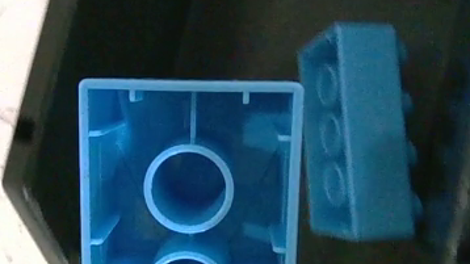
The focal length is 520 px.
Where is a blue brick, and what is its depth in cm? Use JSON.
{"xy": [191, 163], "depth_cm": 7.9}
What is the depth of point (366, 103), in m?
0.153
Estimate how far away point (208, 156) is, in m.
0.073
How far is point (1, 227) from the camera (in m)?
0.238
